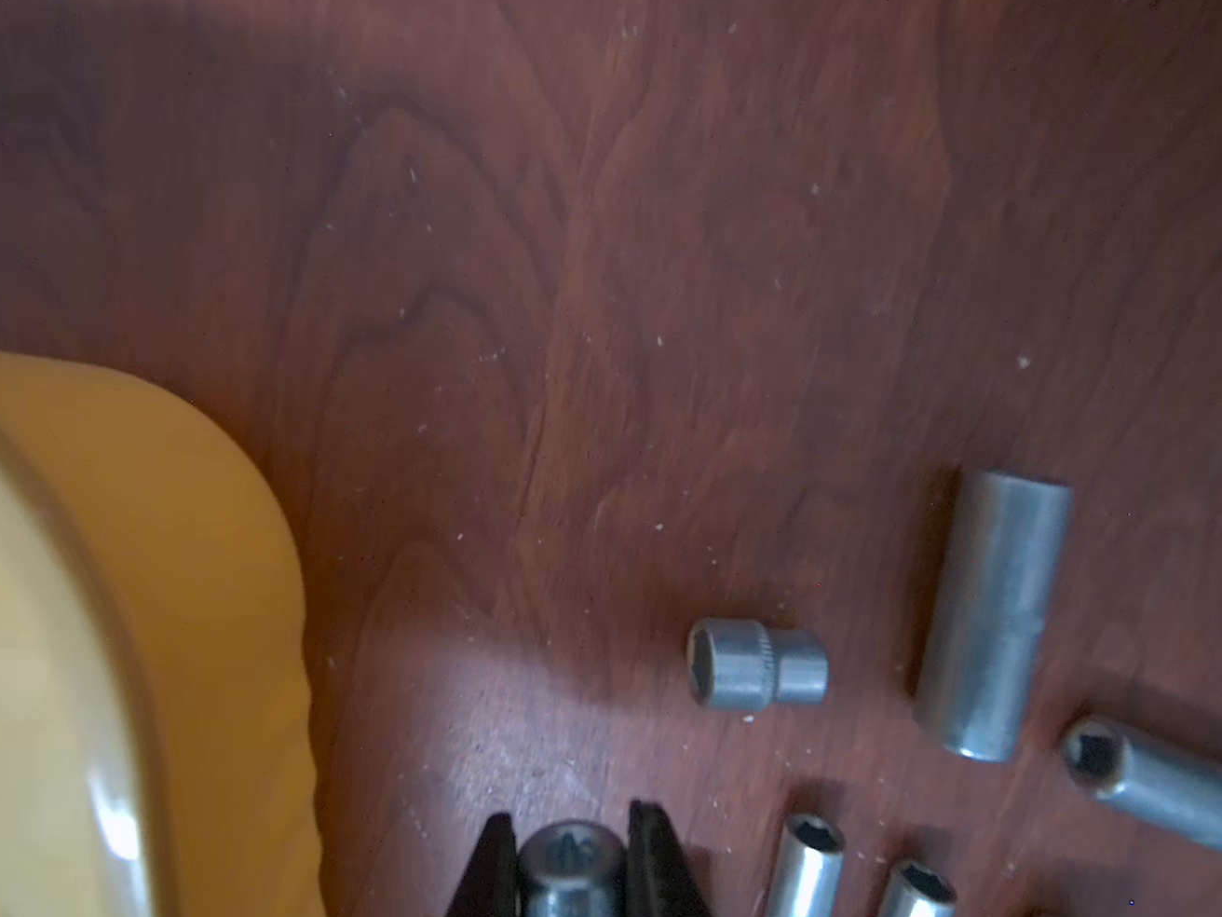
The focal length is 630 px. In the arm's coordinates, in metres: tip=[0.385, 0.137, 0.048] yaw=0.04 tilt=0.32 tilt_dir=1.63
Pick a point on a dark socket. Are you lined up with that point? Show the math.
Dark socket: at (577, 888)
Spot straight below the gripper: (591, 852)
Offset right in the picture: about -0.002 m
Offset up in the picture: about 0.009 m (measured in the arm's xy plane; from this camera angle, the point appears below the landing spot)
Picture right, in the arm's axes = (cos(yaw), sin(yaw)) = (cos(0.04), sin(0.04)) = (0.999, 0.040)
Picture up, in the arm's axes = (-sin(yaw), cos(yaw)) = (-0.040, 0.999)
Move = offset right * picture right + offset up * picture up = -0.002 * (0.999, 0.040) + 0.009 * (-0.040, 0.999) = (-0.002, 0.009) m
Goal = tip + move = (0.385, 0.137) + (-0.002, 0.009) = (0.383, 0.146) m
Distance to move = sqrt((-0.002)^2 + 0.009^2) = 0.009 m
Lined up (within 0.02 m)? 0.009 < 0.02, so yes
